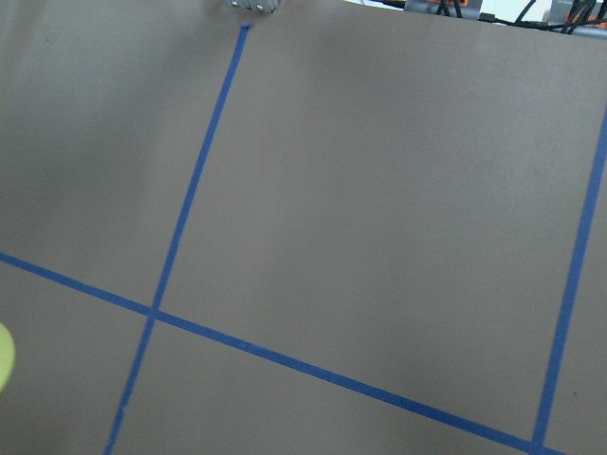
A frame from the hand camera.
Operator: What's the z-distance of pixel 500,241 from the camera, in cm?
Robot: 42.5 centimetres
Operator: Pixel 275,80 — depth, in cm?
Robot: 51.3 centimetres
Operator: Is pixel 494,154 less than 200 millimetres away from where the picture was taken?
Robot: Nope
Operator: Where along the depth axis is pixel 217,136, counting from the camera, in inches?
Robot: 20.4 inches
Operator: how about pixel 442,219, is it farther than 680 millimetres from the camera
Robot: Nope
